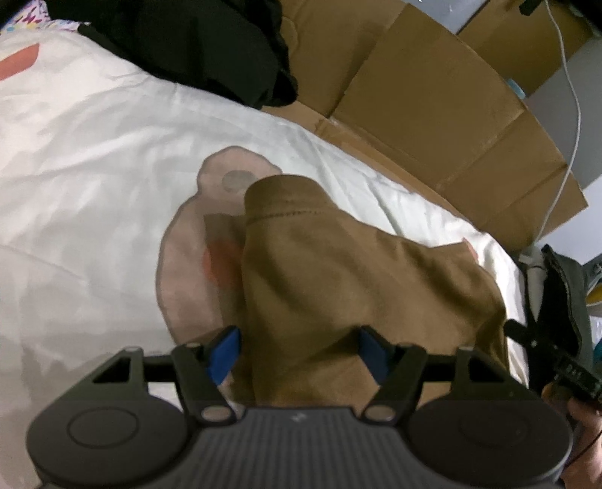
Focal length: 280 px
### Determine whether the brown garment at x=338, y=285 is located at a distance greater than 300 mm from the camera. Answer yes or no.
No.

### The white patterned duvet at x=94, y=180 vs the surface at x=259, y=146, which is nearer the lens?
white patterned duvet at x=94, y=180

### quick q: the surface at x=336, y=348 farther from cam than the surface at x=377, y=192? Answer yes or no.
No.

